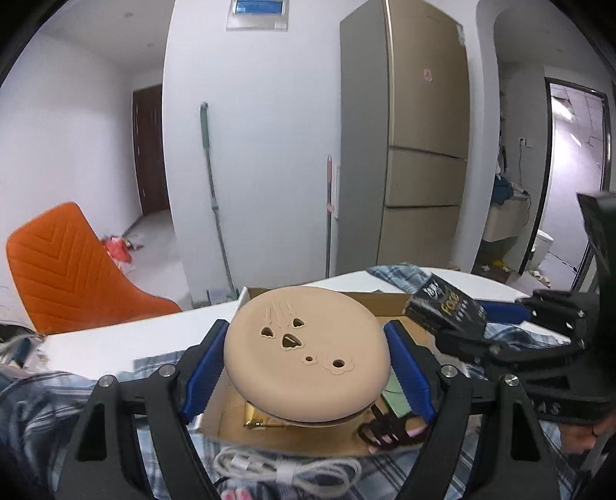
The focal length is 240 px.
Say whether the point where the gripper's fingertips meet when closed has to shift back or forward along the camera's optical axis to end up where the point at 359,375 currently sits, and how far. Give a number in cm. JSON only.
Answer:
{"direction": "back", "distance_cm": 4.3}

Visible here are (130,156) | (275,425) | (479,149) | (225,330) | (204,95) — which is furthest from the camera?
(130,156)

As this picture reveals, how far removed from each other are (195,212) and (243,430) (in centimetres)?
118.1

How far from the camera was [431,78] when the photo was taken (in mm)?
675

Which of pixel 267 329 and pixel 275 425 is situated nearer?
pixel 267 329

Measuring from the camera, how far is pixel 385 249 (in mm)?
1027

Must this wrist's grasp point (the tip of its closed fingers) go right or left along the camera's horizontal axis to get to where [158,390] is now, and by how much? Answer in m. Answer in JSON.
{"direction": "left", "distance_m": 0.050}

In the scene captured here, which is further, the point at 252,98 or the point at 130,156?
the point at 130,156

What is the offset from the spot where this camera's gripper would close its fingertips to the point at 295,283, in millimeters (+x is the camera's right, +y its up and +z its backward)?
(-81, -123, -1418)

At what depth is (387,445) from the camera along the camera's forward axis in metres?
0.148

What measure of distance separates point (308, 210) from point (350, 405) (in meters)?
1.317

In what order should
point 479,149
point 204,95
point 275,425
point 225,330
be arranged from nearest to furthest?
1. point 225,330
2. point 275,425
3. point 204,95
4. point 479,149

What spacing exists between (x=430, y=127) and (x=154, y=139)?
3.770 m

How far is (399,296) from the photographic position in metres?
0.278

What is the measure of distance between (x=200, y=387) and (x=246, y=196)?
4.015 feet

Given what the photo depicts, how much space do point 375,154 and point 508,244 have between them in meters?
2.025

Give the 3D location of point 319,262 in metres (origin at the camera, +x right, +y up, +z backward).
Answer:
(0.074, -0.016, -1.535)

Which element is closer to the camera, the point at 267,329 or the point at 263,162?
the point at 267,329

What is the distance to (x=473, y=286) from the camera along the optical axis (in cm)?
38.7

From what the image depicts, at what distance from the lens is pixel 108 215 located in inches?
82.42

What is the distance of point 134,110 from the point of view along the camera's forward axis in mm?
2402

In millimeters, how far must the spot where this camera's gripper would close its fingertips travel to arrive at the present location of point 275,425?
122

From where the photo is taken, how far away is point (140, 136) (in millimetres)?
2656

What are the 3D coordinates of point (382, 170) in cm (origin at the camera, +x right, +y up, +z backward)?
(30.7, 37.1, -90.3)

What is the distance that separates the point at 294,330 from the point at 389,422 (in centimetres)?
14.8

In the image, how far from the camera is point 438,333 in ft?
0.456

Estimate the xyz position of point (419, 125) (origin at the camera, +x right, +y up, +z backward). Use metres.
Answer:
(0.457, 0.551, -0.776)
